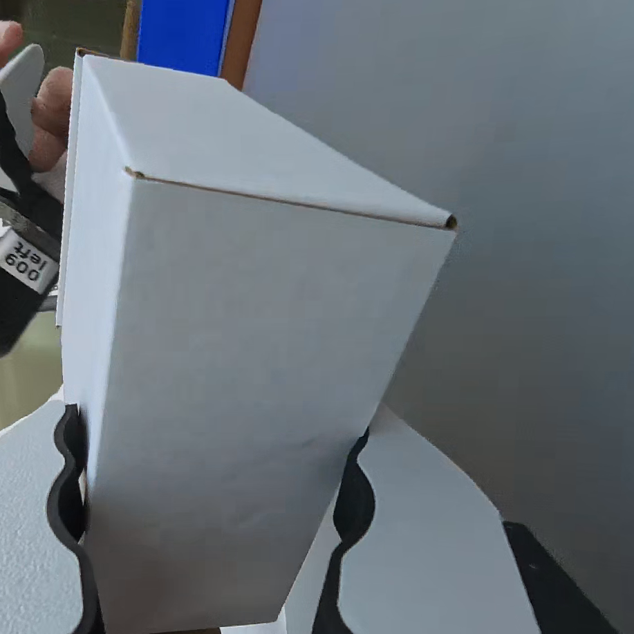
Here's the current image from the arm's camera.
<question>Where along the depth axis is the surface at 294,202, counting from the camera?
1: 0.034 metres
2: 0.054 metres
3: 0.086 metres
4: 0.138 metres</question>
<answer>3</answer>
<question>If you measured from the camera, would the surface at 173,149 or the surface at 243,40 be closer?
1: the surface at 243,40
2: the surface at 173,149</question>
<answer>2</answer>
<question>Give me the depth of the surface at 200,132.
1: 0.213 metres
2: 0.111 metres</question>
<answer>2</answer>
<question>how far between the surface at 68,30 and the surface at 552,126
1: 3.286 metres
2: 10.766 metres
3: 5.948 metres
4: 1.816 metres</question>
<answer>3</answer>
